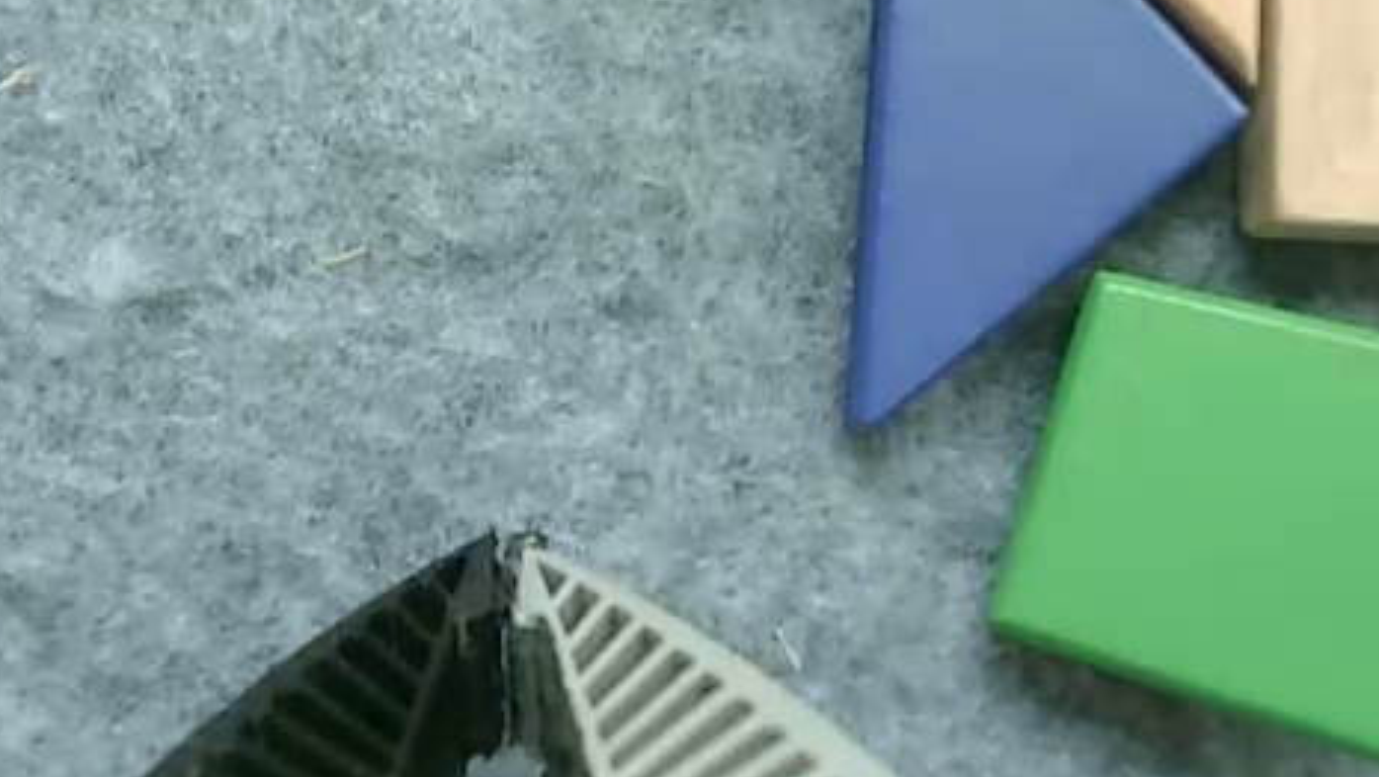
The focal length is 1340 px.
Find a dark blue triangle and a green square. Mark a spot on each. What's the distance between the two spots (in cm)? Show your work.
Dark blue triangle: at (1036, 99), depth ~ 12.4 cm
Green square: at (1261, 505), depth ~ 11.5 cm
Difference in the image plane ~ 4.0 cm
Depth difference = 12.4 - 11.5 = 0.9 cm
Straight-line distance = sqrt(difference in the image plane**2 + depth difference**2) = sqrt(4.0**2 + 0.9**2) = 4.1 cm
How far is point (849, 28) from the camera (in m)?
0.135
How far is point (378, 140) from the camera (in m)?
0.138
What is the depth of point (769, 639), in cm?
13.1
